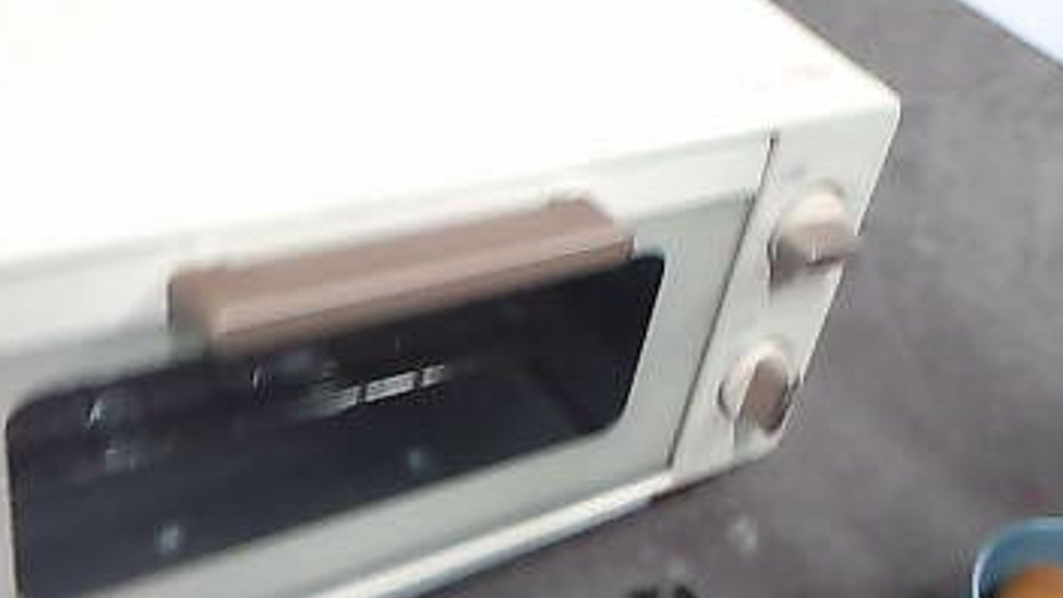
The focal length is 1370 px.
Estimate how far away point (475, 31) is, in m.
0.482
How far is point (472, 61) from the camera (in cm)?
46.2
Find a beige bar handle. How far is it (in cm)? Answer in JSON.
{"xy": [318, 294], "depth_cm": 36.6}
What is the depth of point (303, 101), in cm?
41.7
